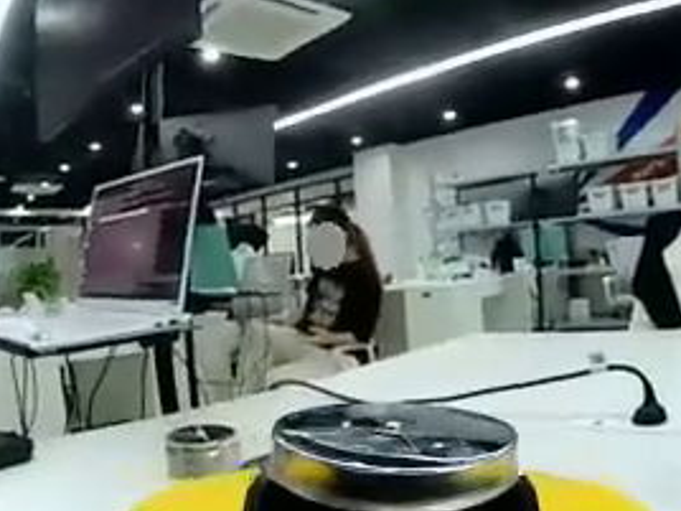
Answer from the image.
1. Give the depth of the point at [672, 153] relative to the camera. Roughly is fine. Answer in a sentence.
The point at [672, 153] appears at a camera distance of 14 feet.
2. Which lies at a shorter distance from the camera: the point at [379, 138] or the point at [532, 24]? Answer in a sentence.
Looking at the point at [379, 138] and the point at [532, 24], what sits nearer the lens is the point at [532, 24].
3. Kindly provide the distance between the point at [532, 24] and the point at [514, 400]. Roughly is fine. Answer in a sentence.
Going straight from the point at [532, 24] to the point at [514, 400] covers 14 feet.
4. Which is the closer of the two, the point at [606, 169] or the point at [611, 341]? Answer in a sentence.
Measured from the camera, the closer of the point at [606, 169] and the point at [611, 341] is the point at [611, 341].
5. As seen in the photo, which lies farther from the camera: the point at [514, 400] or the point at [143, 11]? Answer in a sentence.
Comparing the point at [514, 400] with the point at [143, 11], the object at greater depth is the point at [143, 11].
